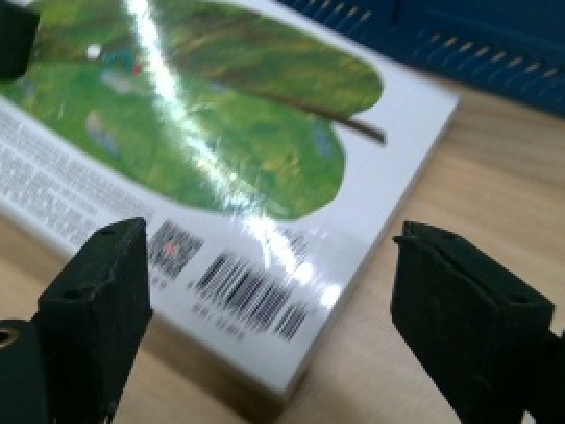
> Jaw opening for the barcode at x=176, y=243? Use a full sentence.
Edge to edge, the barcode at x=176, y=243 spans 1.2 centimetres.
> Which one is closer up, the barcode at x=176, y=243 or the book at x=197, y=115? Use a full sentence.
The barcode at x=176, y=243 and the book at x=197, y=115 differ in depth, and the closer of them is the barcode.
